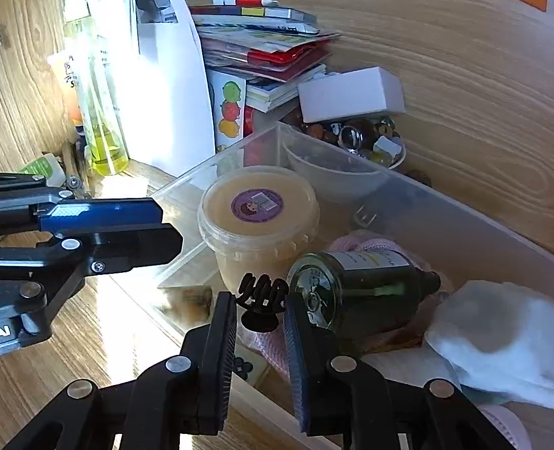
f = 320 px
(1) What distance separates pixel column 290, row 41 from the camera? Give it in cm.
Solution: Somewhere near 20.2 cm.
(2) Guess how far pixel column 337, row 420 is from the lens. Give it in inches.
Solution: 2.7 in from the camera.
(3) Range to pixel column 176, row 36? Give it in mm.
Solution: Somewhere near 197 mm.
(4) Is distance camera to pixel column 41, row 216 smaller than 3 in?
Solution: no
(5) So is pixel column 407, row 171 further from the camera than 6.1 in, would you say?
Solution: yes
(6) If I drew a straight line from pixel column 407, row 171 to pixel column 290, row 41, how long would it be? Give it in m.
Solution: About 0.175 m.
